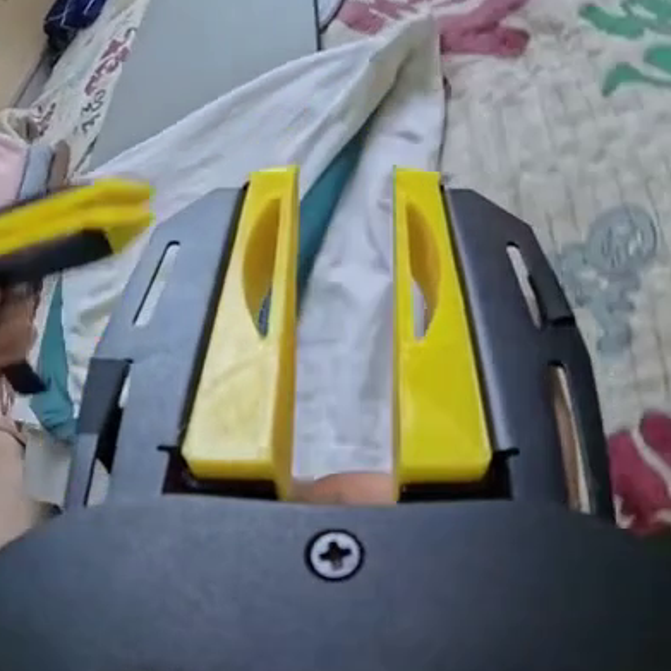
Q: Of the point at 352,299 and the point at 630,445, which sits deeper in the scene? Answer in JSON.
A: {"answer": "point at 352,299"}
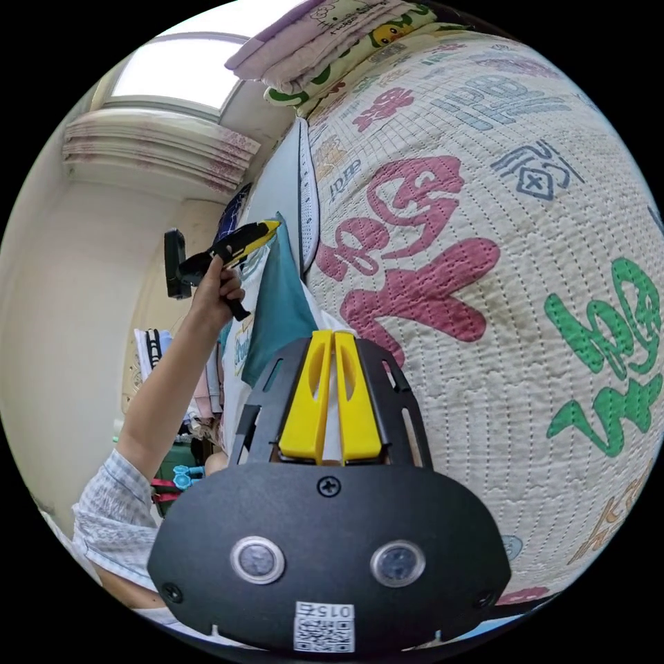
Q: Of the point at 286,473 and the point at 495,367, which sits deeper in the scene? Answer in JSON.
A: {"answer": "point at 495,367"}
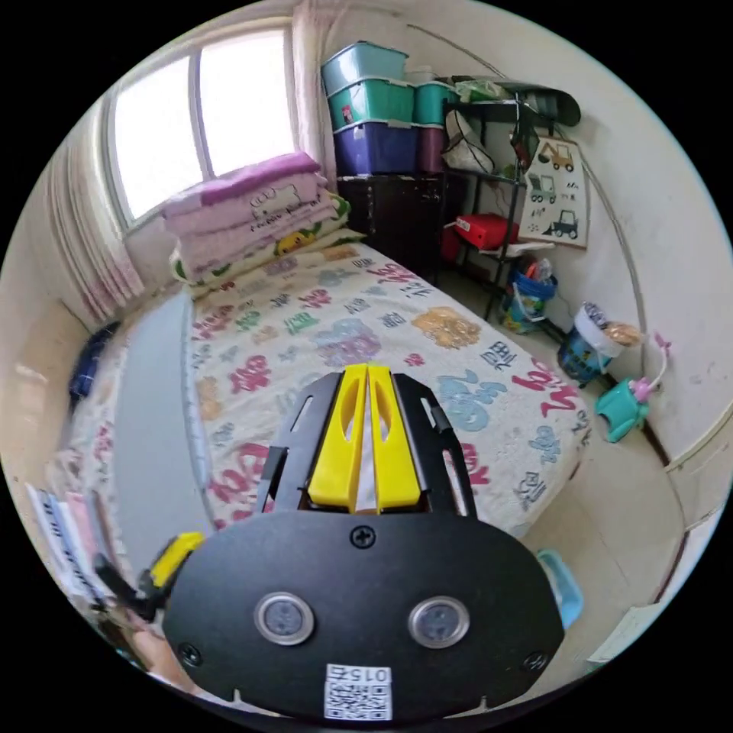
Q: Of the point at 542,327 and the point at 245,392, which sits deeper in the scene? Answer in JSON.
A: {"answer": "point at 542,327"}
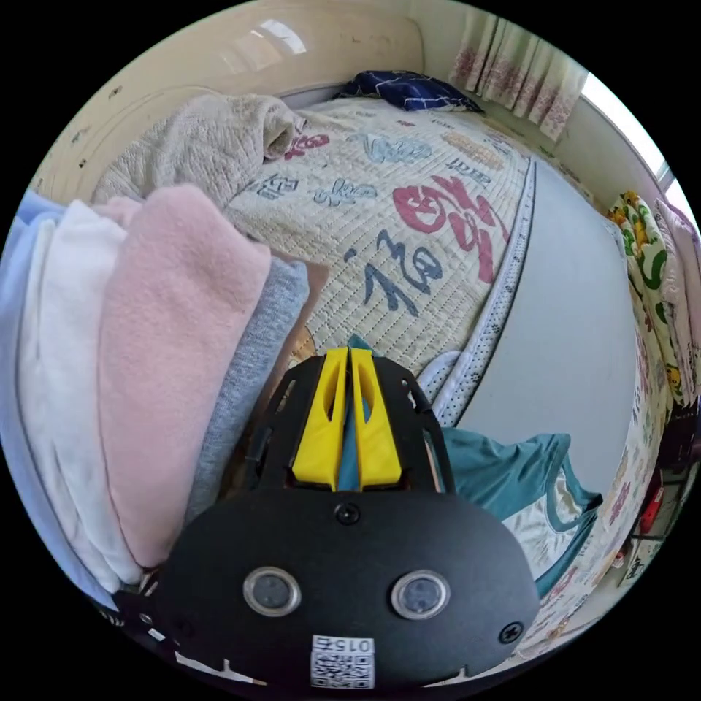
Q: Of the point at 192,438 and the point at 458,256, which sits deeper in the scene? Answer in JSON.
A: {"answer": "point at 458,256"}
